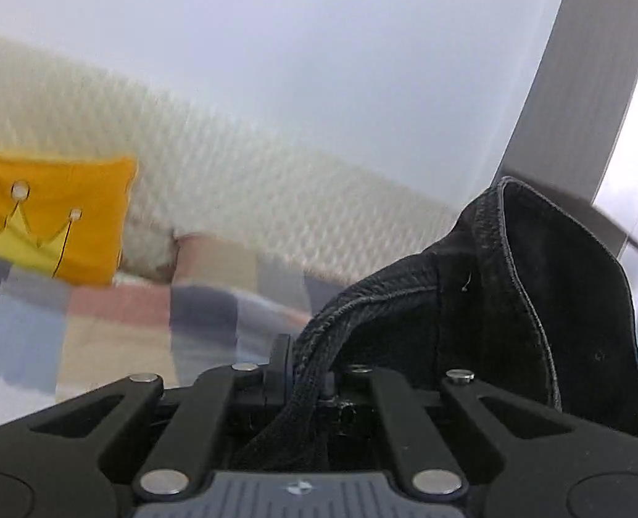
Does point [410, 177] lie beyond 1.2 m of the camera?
Yes.
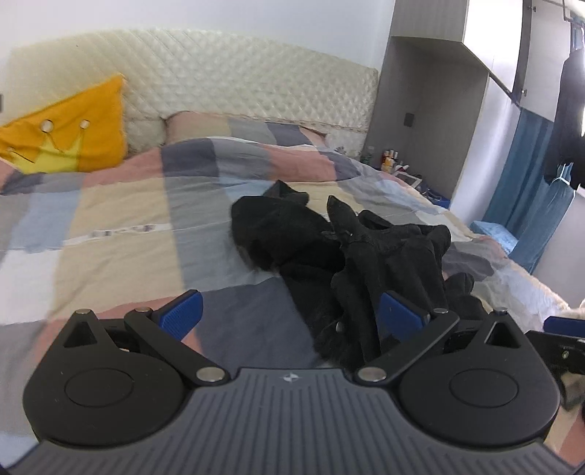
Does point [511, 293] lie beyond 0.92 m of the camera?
No.
